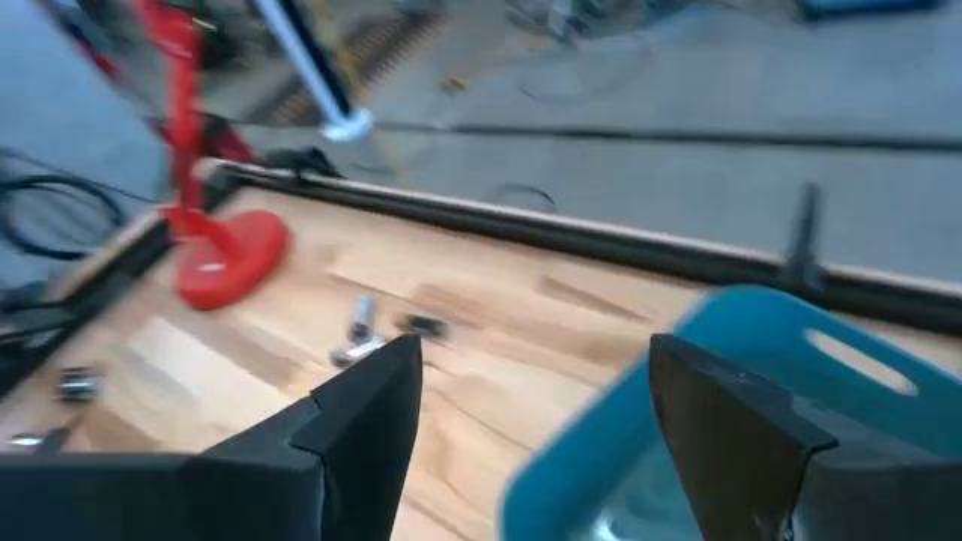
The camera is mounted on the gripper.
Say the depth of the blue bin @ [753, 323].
approximately 28.5 cm
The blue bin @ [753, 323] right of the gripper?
yes
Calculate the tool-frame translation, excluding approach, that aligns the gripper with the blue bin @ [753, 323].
right: 14.6 cm, then down: 7.1 cm
